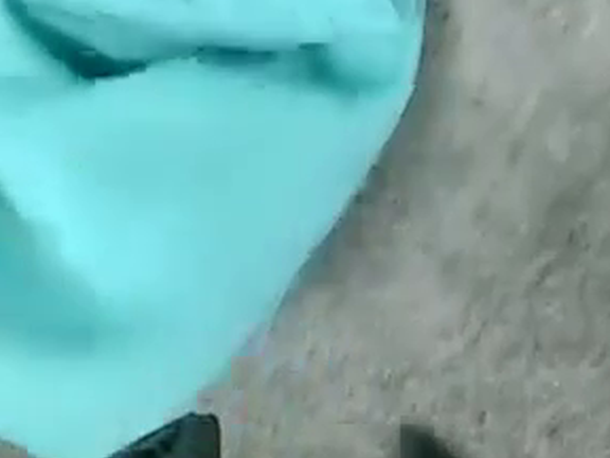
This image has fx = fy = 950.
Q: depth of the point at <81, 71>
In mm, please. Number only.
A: 213
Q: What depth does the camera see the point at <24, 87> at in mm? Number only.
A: 208
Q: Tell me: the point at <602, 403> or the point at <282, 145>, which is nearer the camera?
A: point at <282, 145>
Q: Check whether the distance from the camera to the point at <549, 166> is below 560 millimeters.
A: yes
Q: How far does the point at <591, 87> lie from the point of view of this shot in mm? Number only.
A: 230
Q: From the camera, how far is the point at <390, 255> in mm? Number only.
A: 236
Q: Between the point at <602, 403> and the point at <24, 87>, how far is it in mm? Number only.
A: 163
